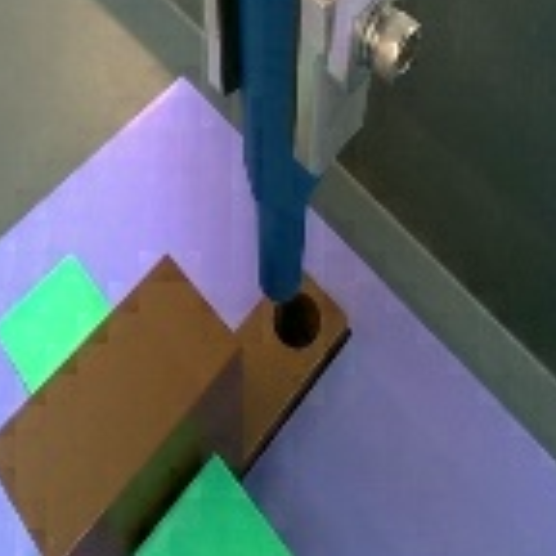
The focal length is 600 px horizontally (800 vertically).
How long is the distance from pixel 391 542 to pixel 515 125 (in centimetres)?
15.0

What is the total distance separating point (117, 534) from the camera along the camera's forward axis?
0.15m

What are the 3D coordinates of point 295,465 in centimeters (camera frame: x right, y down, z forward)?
(0.6, 5.1, 22.7)

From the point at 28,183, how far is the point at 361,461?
0.727 ft

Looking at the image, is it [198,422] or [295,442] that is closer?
[198,422]

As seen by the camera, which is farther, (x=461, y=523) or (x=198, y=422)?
(x=461, y=523)

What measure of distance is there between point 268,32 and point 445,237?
0.705 feet

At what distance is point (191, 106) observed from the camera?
11.48 inches

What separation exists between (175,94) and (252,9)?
0.585 feet

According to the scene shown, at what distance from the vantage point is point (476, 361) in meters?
0.31

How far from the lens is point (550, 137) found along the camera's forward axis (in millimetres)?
266

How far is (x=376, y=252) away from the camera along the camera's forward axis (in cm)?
32.7

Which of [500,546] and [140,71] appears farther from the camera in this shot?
[140,71]

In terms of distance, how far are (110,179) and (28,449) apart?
0.15 metres

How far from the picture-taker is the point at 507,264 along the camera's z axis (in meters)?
0.30

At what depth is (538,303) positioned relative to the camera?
29.8 centimetres

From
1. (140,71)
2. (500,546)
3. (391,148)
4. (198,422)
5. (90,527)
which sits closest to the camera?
(90,527)

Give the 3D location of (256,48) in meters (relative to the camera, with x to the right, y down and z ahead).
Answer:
(-0.005, -0.038, 0.130)

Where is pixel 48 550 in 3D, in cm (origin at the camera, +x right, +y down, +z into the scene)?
(-5.1, 4.5, 13.4)

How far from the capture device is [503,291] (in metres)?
0.31

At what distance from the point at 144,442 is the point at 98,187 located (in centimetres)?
14.8

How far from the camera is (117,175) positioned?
0.896ft

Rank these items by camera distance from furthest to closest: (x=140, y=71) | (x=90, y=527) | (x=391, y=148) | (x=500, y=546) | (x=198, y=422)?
(x=140, y=71)
(x=391, y=148)
(x=500, y=546)
(x=198, y=422)
(x=90, y=527)
